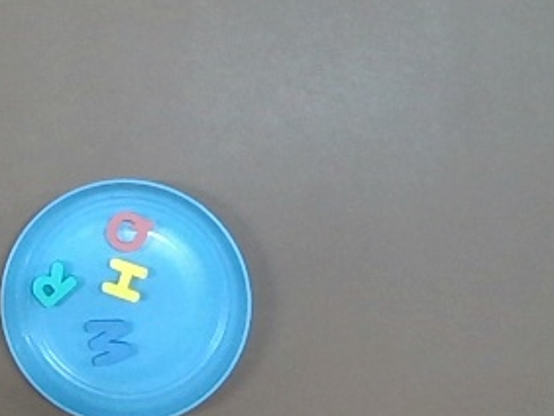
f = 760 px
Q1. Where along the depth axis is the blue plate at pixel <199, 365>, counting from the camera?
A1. 60.5 centimetres

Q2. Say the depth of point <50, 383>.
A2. 58.6 centimetres

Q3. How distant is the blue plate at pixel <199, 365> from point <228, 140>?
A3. 18.2 centimetres

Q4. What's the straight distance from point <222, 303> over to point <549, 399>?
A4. 28.1 centimetres

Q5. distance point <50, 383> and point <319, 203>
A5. 26.0 centimetres

